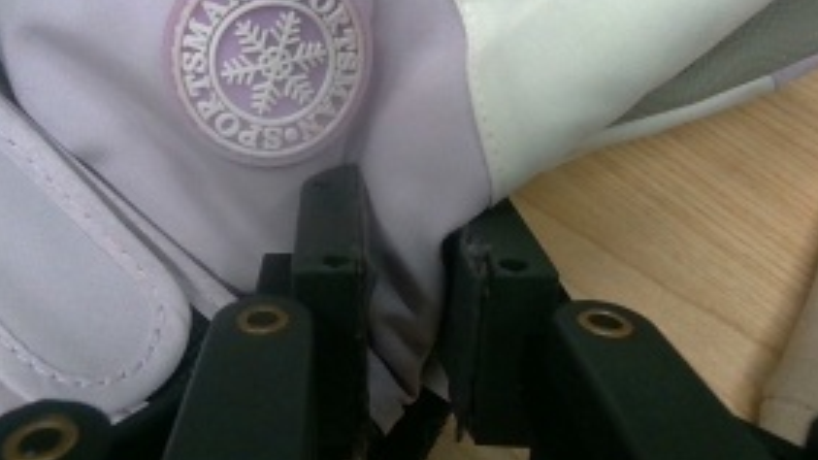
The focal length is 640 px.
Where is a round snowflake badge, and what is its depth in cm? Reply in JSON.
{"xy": [269, 56], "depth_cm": 7.9}
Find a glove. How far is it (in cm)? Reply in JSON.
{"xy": [263, 16], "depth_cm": 7.8}
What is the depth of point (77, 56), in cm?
8.0
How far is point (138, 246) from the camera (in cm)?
7.7
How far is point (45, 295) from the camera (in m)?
0.074
